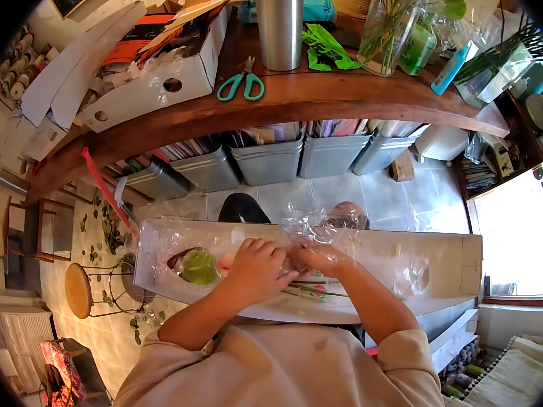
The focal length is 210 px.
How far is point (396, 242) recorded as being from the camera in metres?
0.476

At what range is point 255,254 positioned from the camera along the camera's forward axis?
0.368 m

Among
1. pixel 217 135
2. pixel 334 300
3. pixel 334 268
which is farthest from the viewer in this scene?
pixel 217 135

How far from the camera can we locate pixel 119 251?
50.52 inches

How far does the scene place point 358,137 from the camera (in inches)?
30.86

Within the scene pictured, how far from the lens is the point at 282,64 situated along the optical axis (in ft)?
1.458

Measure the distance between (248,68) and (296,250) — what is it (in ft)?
1.506

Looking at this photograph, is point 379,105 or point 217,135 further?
point 217,135

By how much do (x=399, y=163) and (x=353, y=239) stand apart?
3.250ft

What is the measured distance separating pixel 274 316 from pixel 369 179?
3.413ft

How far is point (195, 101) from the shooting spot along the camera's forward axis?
418 mm

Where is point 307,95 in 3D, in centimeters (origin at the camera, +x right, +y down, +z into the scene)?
(7.7, -24.0, 41.2)

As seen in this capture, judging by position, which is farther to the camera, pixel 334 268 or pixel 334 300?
pixel 334 300

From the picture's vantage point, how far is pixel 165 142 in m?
0.447

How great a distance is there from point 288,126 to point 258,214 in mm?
333

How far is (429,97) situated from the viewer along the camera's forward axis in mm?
430

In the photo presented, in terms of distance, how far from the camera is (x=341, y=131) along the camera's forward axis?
724mm

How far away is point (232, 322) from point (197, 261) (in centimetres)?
16.8

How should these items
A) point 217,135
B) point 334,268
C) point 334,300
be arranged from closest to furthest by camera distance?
1. point 334,268
2. point 334,300
3. point 217,135

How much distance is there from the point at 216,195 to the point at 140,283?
85.3 centimetres

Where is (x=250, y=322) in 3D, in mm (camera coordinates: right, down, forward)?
(-49, 264, 410)

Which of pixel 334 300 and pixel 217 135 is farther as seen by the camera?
pixel 217 135

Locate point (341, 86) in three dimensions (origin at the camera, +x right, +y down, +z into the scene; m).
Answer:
(0.160, -0.279, 0.418)
